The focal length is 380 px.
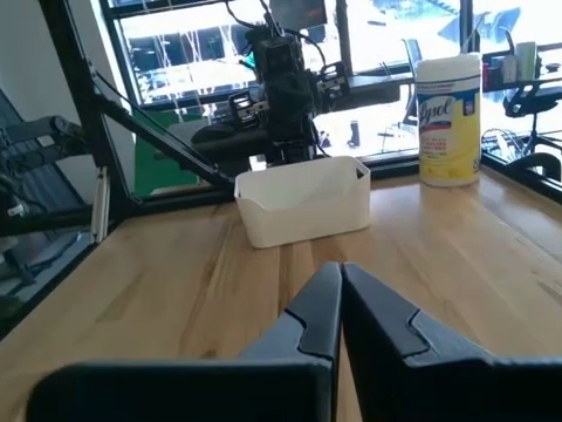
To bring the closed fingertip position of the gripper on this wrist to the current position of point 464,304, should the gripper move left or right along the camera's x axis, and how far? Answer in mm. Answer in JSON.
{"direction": "right", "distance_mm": 162}

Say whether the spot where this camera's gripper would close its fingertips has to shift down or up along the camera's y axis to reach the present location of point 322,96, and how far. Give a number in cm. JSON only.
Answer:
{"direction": "up", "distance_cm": 19.8}

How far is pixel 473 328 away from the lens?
32.8 centimetres

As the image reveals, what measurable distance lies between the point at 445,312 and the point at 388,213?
25.3 cm

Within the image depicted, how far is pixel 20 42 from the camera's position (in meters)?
2.99

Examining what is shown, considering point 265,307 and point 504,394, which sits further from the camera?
point 265,307

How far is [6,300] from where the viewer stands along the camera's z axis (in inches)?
20.23

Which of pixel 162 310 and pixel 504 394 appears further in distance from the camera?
pixel 162 310

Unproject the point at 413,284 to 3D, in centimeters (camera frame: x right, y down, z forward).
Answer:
(14.6, 8.0, 40.6)

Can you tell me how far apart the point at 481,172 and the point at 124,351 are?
25.37 inches

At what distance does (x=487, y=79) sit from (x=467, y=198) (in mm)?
1983

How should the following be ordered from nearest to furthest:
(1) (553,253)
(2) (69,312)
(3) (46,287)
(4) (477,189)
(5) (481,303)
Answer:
(5) (481,303) → (1) (553,253) → (2) (69,312) → (3) (46,287) → (4) (477,189)

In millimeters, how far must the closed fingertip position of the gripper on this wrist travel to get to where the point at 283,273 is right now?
374

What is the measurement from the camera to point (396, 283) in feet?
1.36

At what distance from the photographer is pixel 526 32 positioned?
3250 mm

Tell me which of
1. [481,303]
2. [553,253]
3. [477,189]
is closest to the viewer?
[481,303]

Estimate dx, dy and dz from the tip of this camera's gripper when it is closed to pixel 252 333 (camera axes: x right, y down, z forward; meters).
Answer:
(-0.046, 0.103, 0.273)

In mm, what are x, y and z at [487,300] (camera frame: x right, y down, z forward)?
(204, 88, 359)

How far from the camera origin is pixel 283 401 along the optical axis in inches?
1.42

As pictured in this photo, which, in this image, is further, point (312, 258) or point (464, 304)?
point (312, 258)

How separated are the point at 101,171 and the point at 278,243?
0.40 meters

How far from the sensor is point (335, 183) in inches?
25.75

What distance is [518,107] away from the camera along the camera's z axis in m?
2.89

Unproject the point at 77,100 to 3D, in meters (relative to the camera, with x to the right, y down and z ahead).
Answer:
(-0.356, -0.195, 0.693)

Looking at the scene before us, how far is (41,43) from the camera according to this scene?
3010 millimetres

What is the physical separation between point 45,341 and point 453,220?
0.53 m

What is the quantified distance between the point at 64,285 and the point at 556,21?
415.6cm
